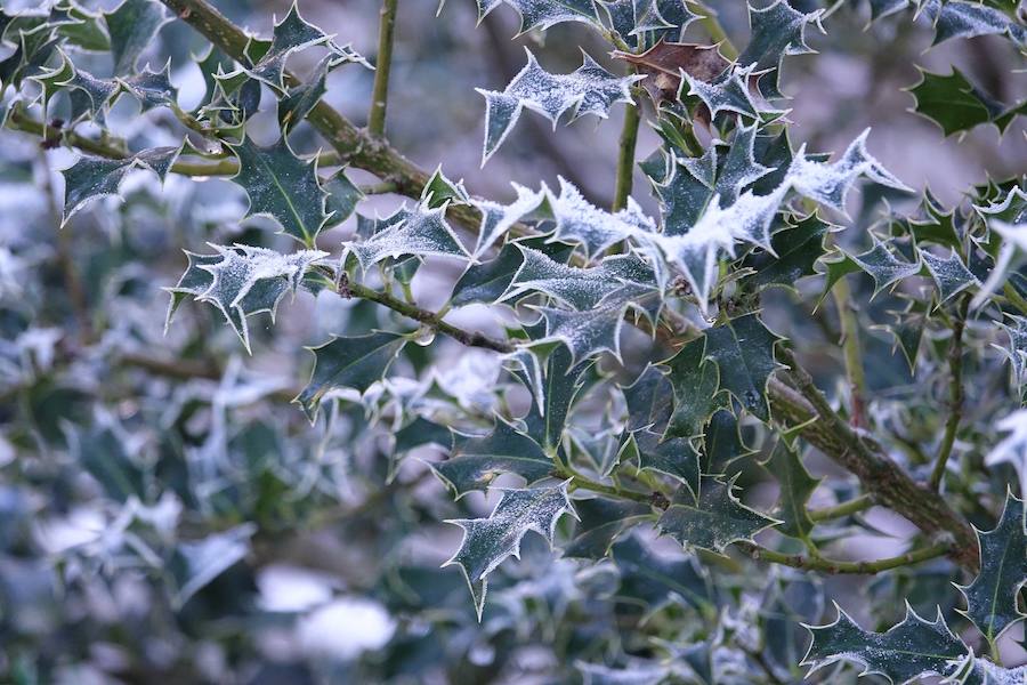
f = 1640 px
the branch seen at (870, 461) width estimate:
1.3 cm
